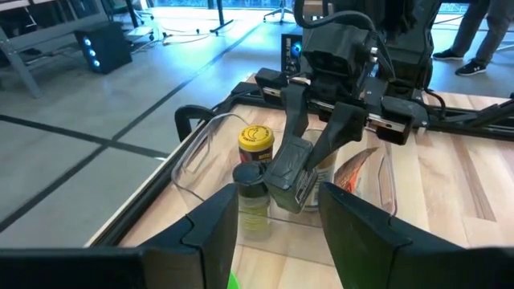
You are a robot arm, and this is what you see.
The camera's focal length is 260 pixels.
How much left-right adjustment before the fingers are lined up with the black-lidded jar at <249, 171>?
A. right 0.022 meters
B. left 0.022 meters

B

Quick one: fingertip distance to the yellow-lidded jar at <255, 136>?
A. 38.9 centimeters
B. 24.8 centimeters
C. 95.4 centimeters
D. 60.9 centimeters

B

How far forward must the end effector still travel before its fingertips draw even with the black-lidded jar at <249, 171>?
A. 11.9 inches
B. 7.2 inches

B

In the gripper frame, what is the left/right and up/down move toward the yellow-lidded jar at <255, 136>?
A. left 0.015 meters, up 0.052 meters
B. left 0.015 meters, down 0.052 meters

B

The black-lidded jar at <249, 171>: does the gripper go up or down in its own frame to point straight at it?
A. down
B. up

A

